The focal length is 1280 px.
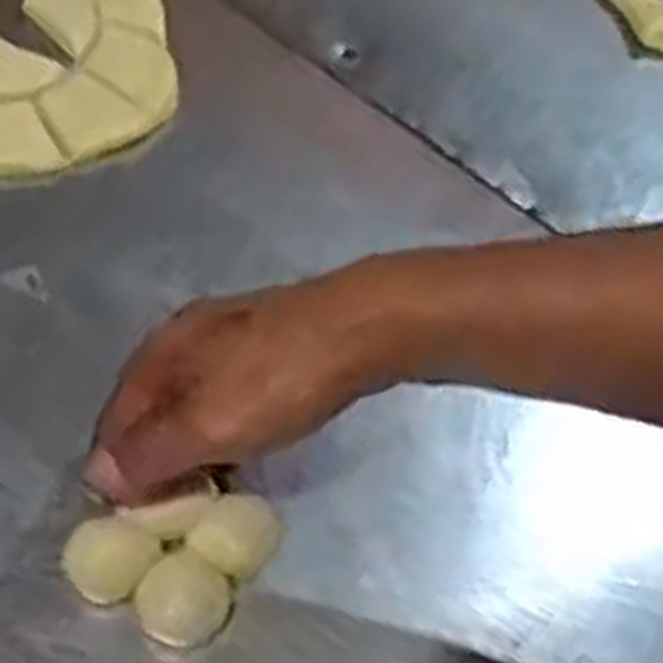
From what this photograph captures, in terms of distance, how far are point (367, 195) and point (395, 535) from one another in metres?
0.174

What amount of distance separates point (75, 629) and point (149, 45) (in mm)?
298

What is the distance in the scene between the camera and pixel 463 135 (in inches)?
25.40

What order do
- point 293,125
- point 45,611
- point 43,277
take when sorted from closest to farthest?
point 45,611 < point 43,277 < point 293,125

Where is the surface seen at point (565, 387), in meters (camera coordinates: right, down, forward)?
(0.074, 0.017, 0.415)

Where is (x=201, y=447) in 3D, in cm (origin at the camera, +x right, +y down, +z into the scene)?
(-4.3, 3.8, 42.5)

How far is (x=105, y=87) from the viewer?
2.027ft

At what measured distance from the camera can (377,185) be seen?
0.624m

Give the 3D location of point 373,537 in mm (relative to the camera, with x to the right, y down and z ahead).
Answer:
(16, 82, 519)

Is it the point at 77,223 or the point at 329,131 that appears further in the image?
the point at 329,131

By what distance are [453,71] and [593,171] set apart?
8.8cm

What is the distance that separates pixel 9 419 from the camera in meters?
0.525

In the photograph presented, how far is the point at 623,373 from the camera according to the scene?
1.323 feet

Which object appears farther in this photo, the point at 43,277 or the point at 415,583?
the point at 43,277

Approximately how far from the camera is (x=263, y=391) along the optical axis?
41.9cm

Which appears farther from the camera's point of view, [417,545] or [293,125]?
[293,125]

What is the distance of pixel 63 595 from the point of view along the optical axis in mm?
493

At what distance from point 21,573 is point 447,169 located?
0.935 feet

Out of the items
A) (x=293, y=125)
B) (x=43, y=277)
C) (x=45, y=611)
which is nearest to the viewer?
(x=45, y=611)

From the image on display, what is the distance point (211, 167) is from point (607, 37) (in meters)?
0.230

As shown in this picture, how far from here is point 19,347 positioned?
54.5 cm

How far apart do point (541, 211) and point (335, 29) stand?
14.6 centimetres

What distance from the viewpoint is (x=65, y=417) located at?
530 mm
